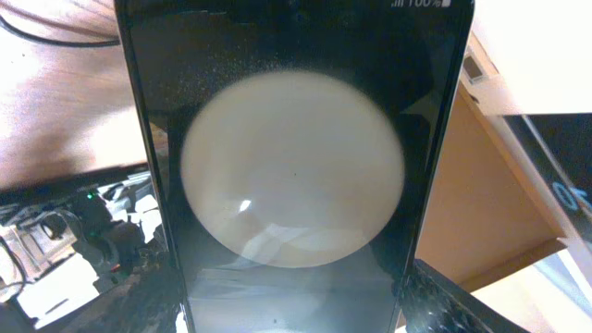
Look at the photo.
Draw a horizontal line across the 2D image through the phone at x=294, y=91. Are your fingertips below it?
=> yes
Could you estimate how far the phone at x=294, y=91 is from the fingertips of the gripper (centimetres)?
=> 5.7
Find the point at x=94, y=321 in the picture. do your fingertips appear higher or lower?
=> higher
